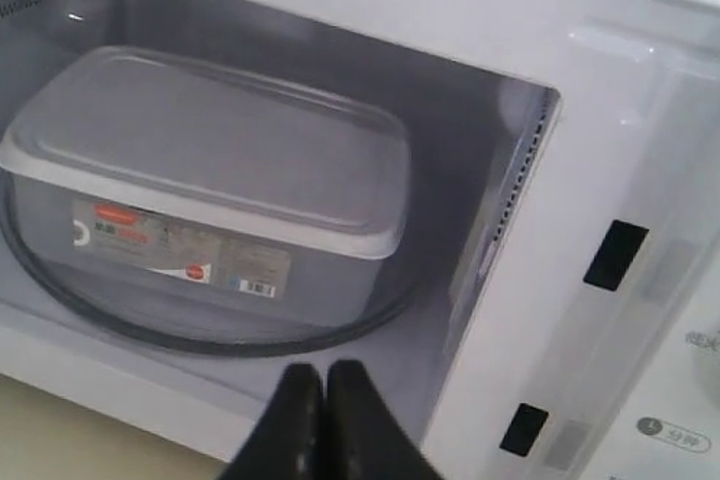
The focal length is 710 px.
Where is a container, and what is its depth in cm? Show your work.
Position in the image: (177, 176)
Opposite edges: (2, 141), (404, 223)
Size in the image = sqrt((404 - 2)**2 + (223 - 141)**2) = 410 px
Physical size ~ 18.4 cm
Depth = focal length * physical size / size in the image = 710 * 18.4 / 410 = 31.9 cm
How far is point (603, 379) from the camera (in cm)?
22.2
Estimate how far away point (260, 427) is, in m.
0.094
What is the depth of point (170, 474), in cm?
33.4
